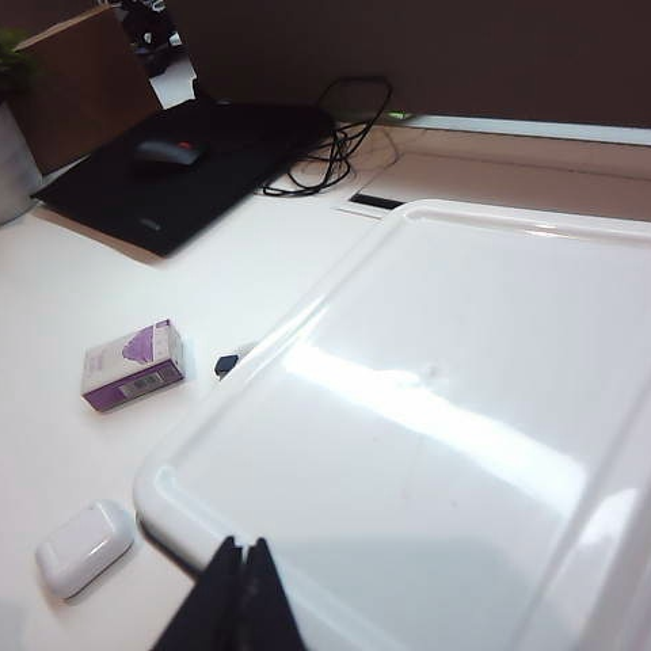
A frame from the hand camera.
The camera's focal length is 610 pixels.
What is the longest dimension of the white-and-purple box, in metres? Digits only.
Answer:
0.081
